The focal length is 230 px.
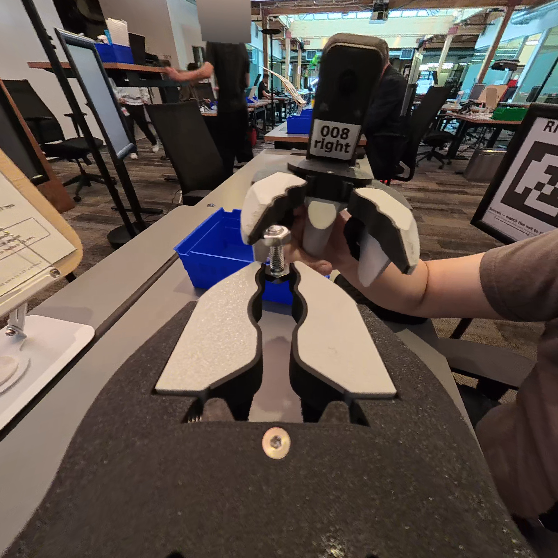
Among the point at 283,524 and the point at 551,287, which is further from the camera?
the point at 551,287

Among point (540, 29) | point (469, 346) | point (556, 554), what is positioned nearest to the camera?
point (556, 554)

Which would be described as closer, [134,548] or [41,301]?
[134,548]

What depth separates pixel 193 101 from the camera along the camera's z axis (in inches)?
55.09

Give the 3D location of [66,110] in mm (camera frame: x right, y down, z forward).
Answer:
(-3589, -2853, 3953)

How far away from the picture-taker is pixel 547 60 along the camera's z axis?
14.503ft

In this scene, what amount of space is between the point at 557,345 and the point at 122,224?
2.806 meters

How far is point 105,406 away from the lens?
2.32 inches

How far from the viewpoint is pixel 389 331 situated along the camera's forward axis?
0.273 feet

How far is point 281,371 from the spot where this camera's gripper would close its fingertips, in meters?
0.265

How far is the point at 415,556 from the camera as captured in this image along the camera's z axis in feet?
0.120

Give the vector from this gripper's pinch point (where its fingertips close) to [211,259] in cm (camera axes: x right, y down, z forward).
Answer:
(-12.5, -2.8, 28.9)

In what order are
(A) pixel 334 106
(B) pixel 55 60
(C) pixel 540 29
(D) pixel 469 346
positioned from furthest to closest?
(C) pixel 540 29, (B) pixel 55 60, (D) pixel 469 346, (A) pixel 334 106

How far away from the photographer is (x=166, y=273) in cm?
54.8

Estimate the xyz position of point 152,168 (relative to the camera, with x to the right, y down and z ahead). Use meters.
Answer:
(-2.048, -1.793, 3.796)

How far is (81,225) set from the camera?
7.404ft

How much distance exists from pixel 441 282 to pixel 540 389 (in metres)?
0.173

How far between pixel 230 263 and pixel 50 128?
11.222 feet

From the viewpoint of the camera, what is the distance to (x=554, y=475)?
0.265 metres

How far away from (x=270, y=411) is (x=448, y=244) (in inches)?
91.32

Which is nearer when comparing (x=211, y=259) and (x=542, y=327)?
(x=211, y=259)

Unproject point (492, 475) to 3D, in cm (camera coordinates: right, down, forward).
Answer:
(29.4, 27.0, 32.2)

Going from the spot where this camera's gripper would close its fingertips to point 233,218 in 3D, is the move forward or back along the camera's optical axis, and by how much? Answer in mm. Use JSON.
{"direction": "forward", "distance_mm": 460}

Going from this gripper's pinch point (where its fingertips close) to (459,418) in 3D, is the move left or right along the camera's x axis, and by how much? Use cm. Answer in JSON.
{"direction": "right", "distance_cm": 4.6}

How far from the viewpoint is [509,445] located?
0.327 metres

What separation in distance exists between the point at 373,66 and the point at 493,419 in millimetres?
521

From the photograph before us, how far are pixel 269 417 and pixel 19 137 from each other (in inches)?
40.60
